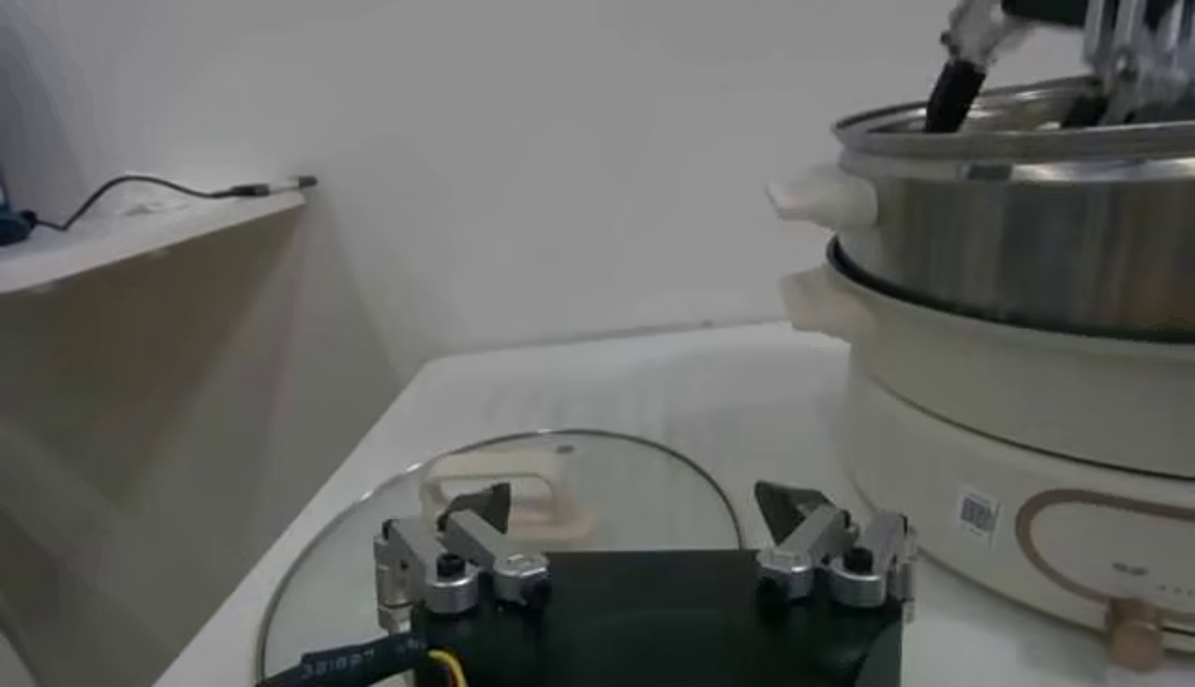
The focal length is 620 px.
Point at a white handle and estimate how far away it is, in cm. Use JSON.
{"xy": [828, 310], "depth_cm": 32.4}
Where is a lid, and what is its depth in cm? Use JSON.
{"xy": [607, 491], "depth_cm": 42.0}
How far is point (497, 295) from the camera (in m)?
0.69
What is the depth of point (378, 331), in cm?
71.5
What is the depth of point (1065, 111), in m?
0.40
